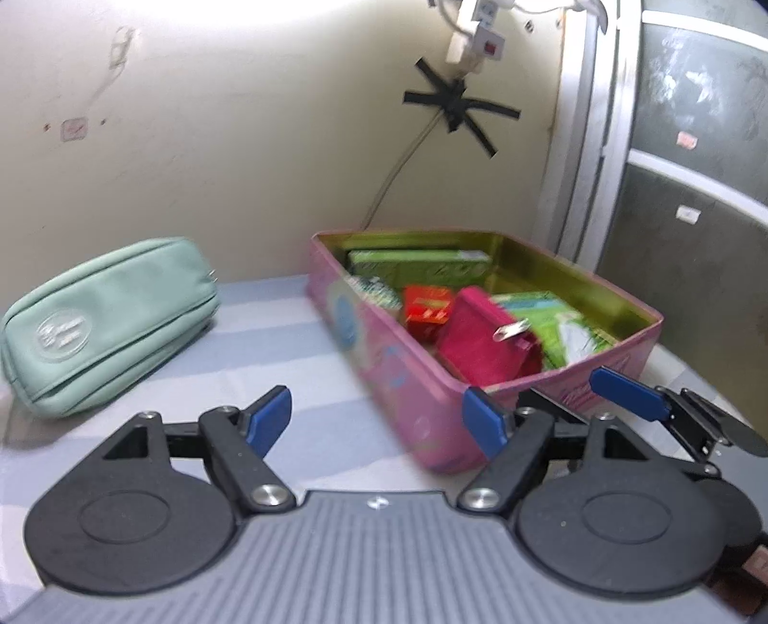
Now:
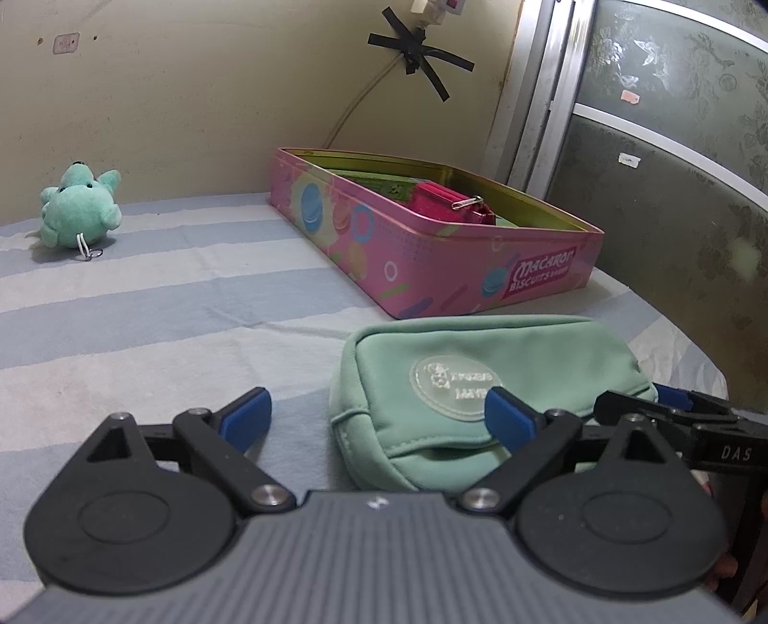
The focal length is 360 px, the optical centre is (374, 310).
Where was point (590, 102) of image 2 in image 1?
[645, 147]
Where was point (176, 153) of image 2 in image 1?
[206, 241]
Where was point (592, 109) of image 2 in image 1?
[647, 156]
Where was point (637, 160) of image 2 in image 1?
[697, 213]
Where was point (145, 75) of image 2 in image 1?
[161, 160]
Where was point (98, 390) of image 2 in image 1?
hidden
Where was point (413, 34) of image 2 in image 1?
[451, 87]
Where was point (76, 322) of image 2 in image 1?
hidden
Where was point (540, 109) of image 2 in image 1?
[592, 156]
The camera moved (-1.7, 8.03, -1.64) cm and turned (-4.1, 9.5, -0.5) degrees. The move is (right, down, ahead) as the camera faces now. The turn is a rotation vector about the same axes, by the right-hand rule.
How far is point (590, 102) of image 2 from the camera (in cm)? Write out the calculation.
Same point in image 1: (645, 147)
Lens distortion: too large to triangulate
Depth ≈ 46.5 cm
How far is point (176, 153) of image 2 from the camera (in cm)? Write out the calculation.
Same point in image 1: (206, 241)
Lens distortion: too large to triangulate
Depth ≈ 35.6 cm
